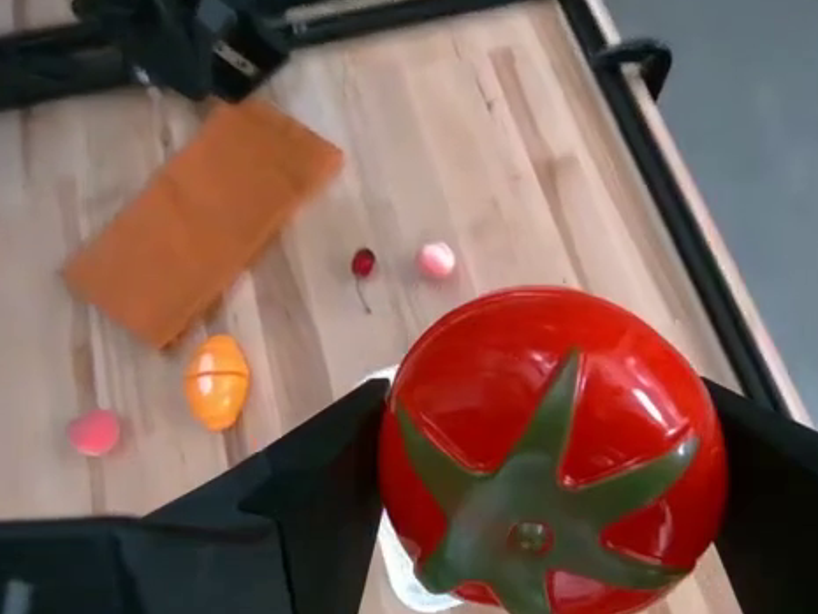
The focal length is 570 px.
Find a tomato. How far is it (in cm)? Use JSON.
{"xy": [555, 477], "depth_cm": 7.8}
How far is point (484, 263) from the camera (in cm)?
50.0
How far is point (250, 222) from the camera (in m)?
0.493
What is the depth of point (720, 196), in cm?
155.5
